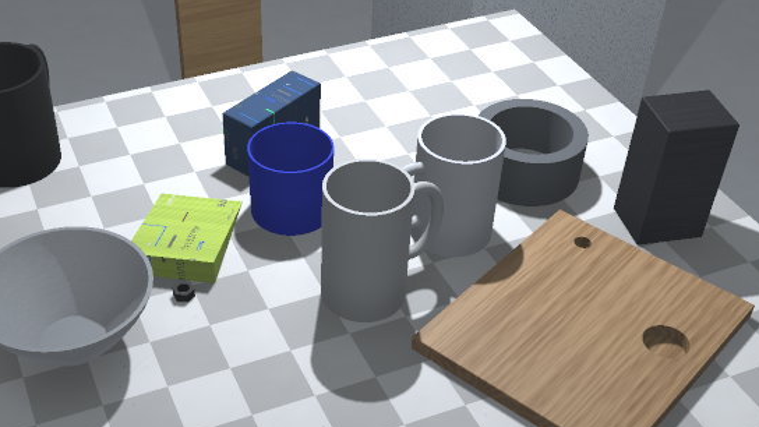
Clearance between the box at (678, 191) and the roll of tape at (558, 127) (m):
0.04
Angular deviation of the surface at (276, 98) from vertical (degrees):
90
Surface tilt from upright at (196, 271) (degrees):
0
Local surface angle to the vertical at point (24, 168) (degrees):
1
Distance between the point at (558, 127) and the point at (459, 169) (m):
0.19
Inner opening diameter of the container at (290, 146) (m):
0.07
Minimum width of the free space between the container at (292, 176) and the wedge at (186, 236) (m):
0.01
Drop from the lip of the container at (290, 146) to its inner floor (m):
0.07
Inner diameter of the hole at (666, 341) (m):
0.04
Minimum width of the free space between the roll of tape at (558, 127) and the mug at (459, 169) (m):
0.03
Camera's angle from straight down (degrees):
51
